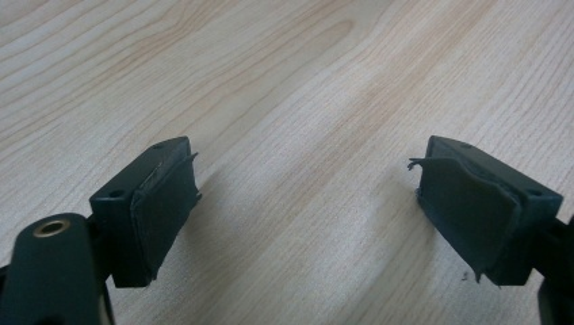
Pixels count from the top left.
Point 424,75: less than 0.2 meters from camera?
Yes.
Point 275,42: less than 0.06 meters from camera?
No.
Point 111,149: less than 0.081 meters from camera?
No.
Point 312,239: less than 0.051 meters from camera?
No.
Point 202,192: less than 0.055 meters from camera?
No.
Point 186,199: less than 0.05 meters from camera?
No.
